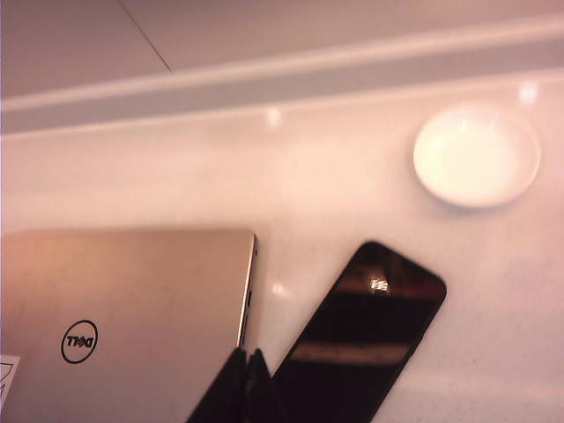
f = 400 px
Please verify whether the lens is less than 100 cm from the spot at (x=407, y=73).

yes

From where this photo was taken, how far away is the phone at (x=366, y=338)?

about 32.7 cm

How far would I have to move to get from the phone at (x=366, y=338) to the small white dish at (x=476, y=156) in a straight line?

about 19.5 cm

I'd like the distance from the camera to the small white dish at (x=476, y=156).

about 37.2 cm

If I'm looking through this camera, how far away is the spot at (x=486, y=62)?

about 38.8 cm

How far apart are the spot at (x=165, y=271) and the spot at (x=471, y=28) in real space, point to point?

about 37.2 cm

